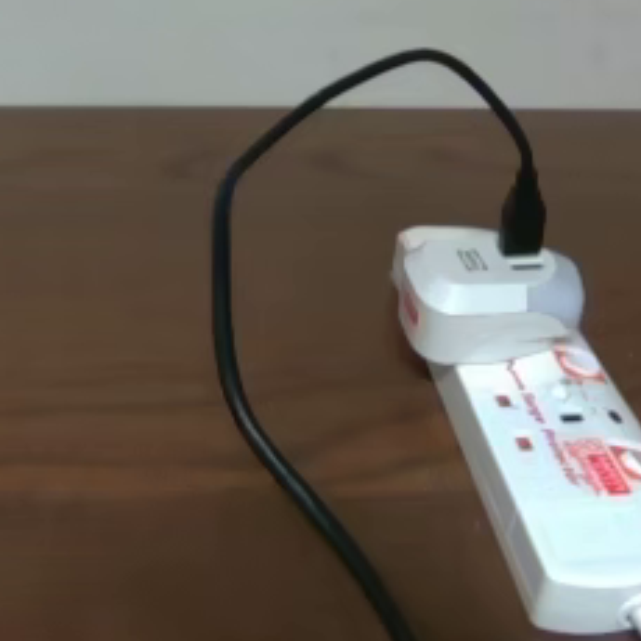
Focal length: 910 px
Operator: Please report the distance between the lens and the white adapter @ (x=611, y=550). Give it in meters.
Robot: The white adapter @ (x=611, y=550) sits about 0.280 m away.
